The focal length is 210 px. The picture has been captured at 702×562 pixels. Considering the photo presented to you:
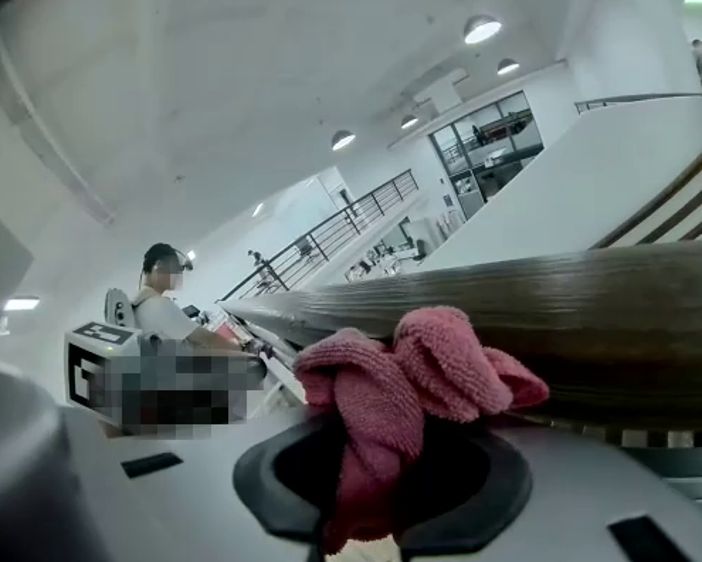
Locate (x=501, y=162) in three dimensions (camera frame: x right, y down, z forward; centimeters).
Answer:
(493.6, -412.3, 568.9)

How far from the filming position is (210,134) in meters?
3.141

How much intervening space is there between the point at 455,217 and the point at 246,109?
756.2 cm

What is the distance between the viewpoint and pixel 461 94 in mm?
4343

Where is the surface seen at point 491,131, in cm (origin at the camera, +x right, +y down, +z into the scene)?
(440.6, -503.1, 532.9)

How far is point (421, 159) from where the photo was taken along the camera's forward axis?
24.150 feet

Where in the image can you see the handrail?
[675,307]

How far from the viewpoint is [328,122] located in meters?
4.825

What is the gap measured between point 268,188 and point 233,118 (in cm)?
159.2

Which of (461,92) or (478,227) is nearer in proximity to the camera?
(478,227)

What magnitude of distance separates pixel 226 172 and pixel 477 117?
7445 millimetres

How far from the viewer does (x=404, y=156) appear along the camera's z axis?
7.672m

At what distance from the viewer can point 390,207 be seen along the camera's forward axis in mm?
7232

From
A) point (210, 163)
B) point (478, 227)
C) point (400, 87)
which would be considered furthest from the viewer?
point (400, 87)

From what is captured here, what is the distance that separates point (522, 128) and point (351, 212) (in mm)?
6099

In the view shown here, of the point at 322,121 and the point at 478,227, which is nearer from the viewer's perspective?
the point at 478,227

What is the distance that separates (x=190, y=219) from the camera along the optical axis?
143.63 inches

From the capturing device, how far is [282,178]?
4.633 metres

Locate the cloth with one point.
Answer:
[411, 364]
